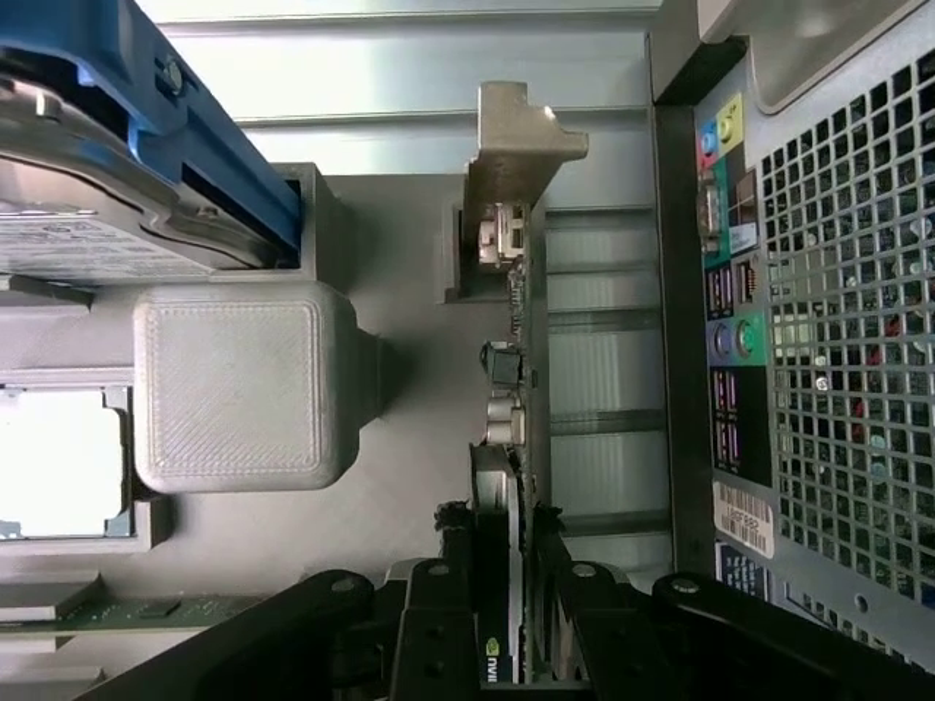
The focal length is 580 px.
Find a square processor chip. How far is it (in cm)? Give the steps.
Pixel: (51, 460)
Opposite edges: (62, 392), (62, 535)
Apparent span = 535 - 392 = 143 px
Real span ~ 4.9 cm
Depth = focal length * real span / apparent span = 580 * 4.9 / 143 = 19.9 cm
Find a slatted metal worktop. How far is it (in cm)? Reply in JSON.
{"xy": [437, 66], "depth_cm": 22.5}
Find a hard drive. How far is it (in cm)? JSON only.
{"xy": [102, 189], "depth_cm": 10.0}
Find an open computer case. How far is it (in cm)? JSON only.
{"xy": [820, 365], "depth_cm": 14.7}
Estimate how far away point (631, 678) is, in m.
0.073
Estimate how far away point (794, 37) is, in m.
0.165
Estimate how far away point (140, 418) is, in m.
0.076
